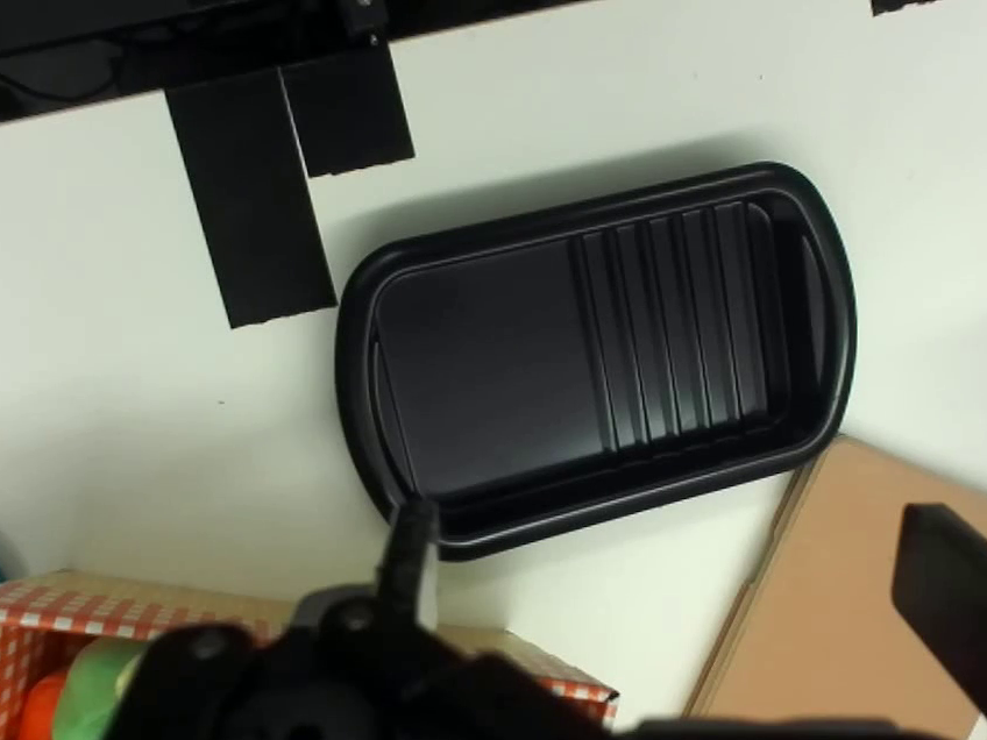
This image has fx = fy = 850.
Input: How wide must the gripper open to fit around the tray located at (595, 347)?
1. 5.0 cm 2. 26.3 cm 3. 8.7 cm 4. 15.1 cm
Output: 4. 15.1 cm
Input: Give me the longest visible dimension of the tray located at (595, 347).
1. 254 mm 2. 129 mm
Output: 1. 254 mm
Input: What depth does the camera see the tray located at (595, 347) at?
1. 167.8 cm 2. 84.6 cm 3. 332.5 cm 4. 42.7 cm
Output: 4. 42.7 cm
